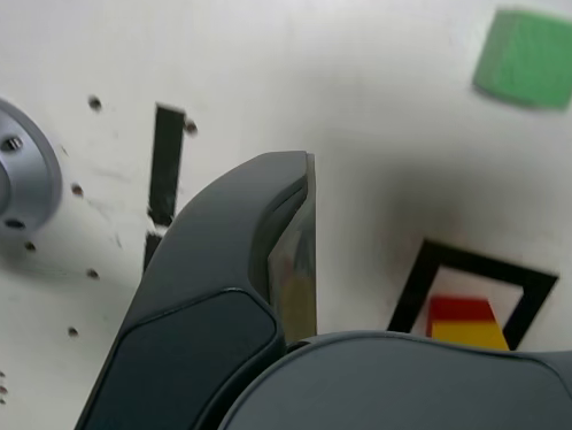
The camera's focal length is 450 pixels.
Give the depth of point (131, 175) relative to the camera.
(a) 105 cm
(b) 57 cm
(c) 31 cm
Answer: (c)
Is it more than 70 cm from the camera to point (109, 250)?
(a) No
(b) Yes
Answer: (a)
In this picture, how far from the camera is point (333, 105)?
(a) 41 cm
(b) 18 cm
(c) 12 cm
(d) 27 cm
Answer: (d)
What is the distance between the camera and point (9, 343)?
(a) 23 cm
(b) 39 cm
(c) 68 cm
(d) 118 cm
Answer: (b)
Depth ordering question: point (138, 7) in front of point (28, 209) relative to the camera?
(a) Yes
(b) No
Answer: (a)
what depth is point (209, 20) at
(a) 26 cm
(b) 45 cm
Answer: (a)
What is the direct line distance between point (333, 105) and point (28, 209)?
(a) 22 cm
(b) 14 cm
Answer: (a)
